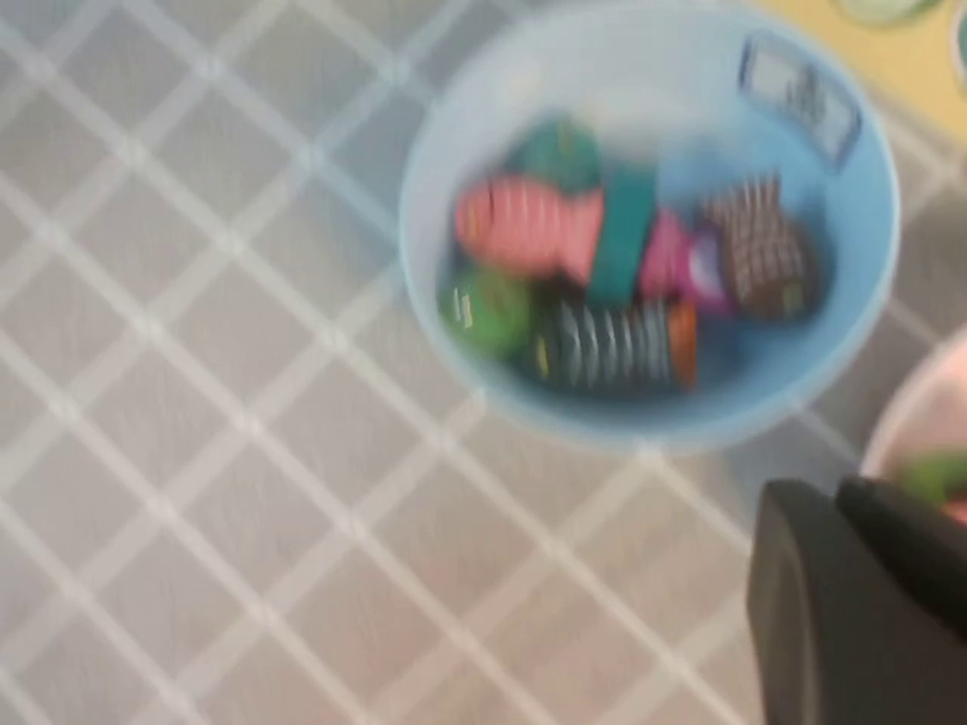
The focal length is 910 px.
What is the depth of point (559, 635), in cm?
25.9
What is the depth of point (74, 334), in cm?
29.7
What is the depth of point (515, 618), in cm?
26.1
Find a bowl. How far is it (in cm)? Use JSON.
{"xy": [455, 168], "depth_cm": 24.8}
